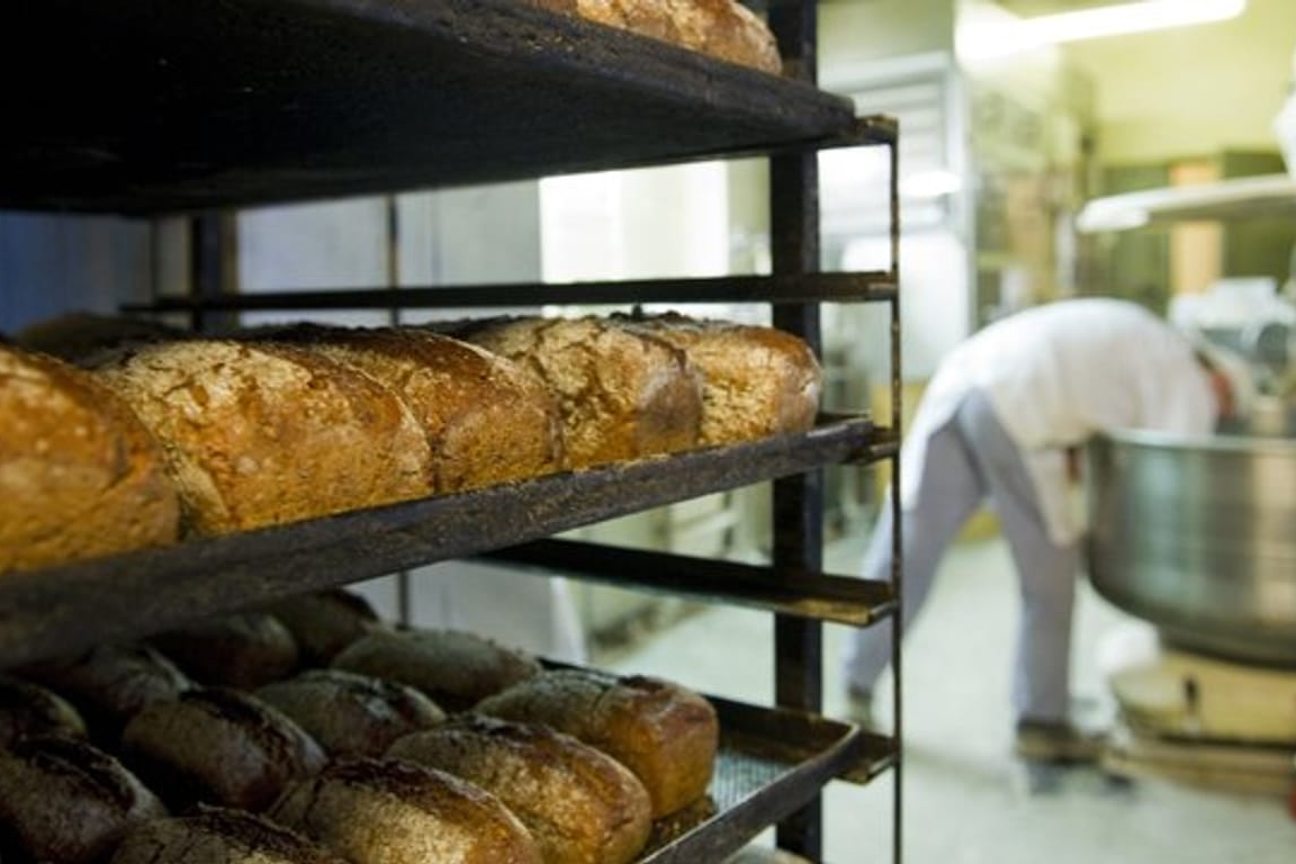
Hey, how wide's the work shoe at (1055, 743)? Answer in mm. 104 millimeters.
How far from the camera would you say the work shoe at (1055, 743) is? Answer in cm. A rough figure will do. 447 centimeters.
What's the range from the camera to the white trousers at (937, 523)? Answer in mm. 4692 millimeters.
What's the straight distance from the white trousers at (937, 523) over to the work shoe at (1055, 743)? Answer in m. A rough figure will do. 0.65 meters.
